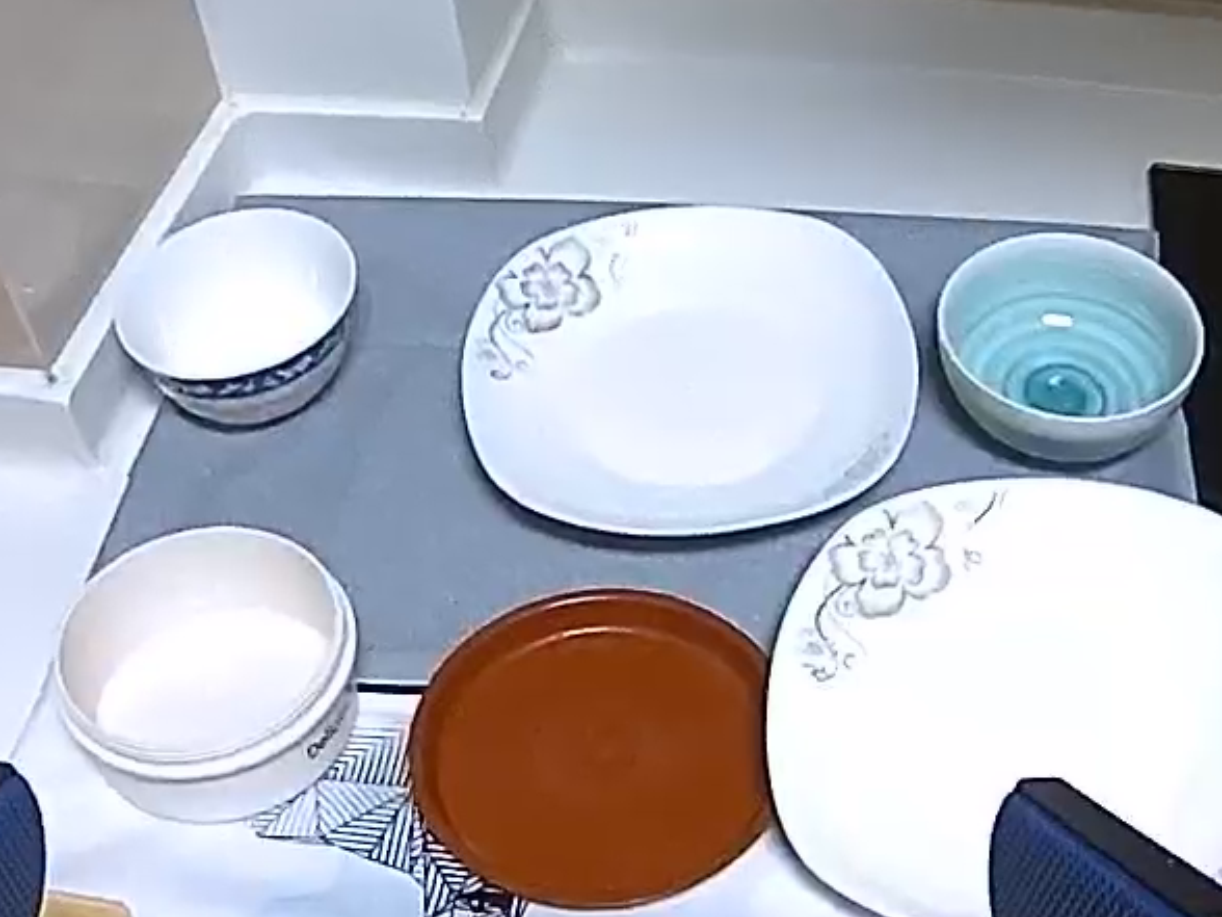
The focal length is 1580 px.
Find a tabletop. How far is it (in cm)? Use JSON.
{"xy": [745, 71], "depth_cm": 89.1}
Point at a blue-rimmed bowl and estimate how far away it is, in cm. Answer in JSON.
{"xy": [240, 310], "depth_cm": 73.1}
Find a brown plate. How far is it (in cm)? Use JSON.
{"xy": [593, 747], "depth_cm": 59.5}
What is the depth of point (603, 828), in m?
0.572
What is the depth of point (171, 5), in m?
0.781
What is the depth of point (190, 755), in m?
0.573
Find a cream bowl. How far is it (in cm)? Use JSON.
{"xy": [208, 674], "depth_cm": 62.6}
